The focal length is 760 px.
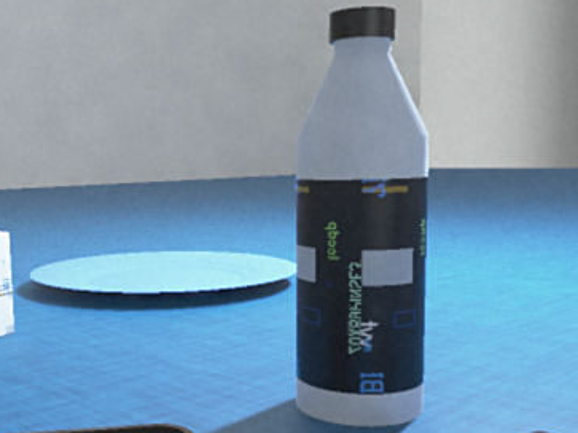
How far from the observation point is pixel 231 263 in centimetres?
81.5

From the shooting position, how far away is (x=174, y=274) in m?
0.78

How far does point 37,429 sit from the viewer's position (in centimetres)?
33.9

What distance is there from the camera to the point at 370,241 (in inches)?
13.74

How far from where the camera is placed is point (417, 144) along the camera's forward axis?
14.02 inches

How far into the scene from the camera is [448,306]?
0.64 m

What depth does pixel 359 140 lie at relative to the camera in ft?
1.13

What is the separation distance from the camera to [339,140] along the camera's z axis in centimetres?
34.8
